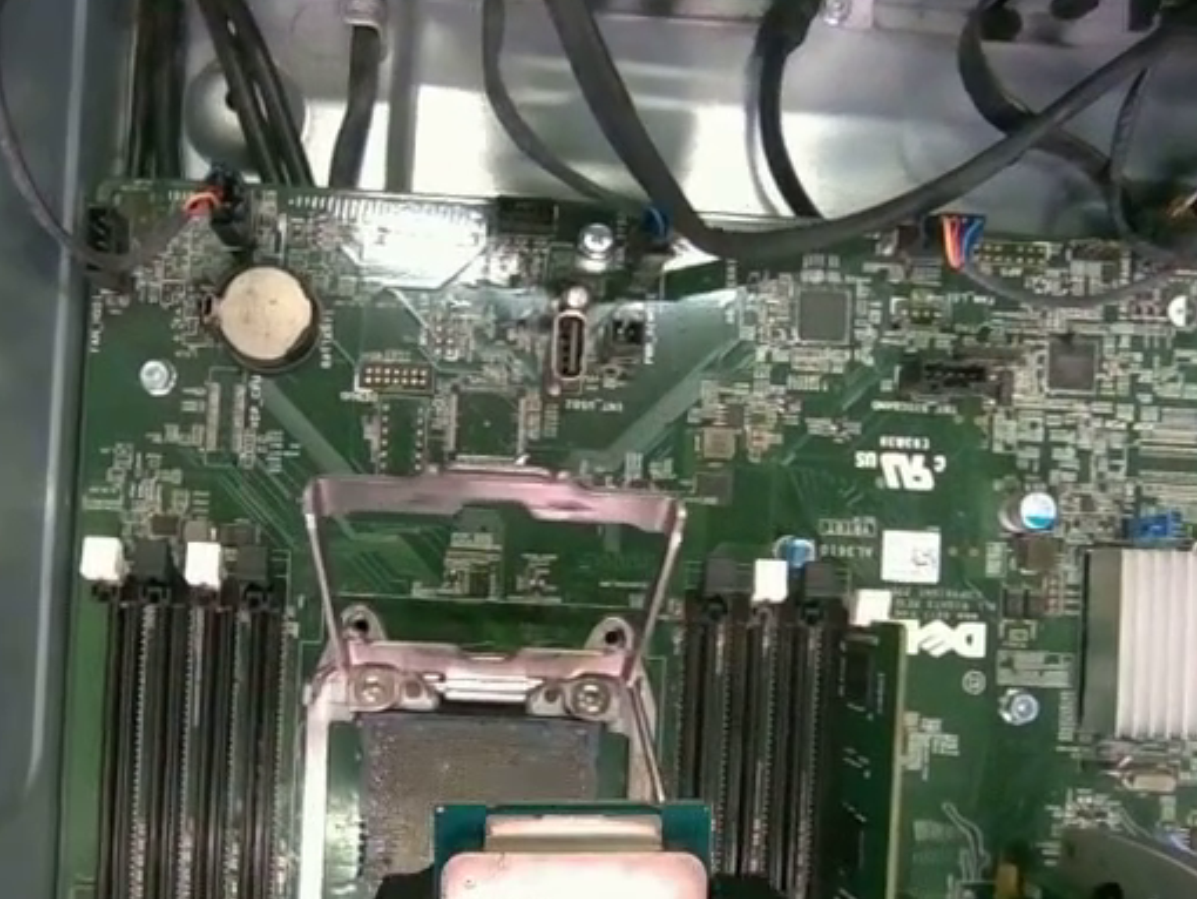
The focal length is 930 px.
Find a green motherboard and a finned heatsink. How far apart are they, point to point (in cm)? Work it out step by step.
Green motherboard: at (848, 414), depth ≈ 20.9 cm
Finned heatsink: at (1177, 665), depth ≈ 19.9 cm
Offset in the image plane ≈ 8.8 cm
Depth offset = 20.9 - 19.9 = 1.0 cm
Straight-line distance = sqrt(offset in the image plane^2 + depth offset^2) = sqrt(8.8^2 + 1.0^2) = 8.9 cm
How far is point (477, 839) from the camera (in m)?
0.145
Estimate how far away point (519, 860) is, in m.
0.144
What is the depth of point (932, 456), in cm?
20.9
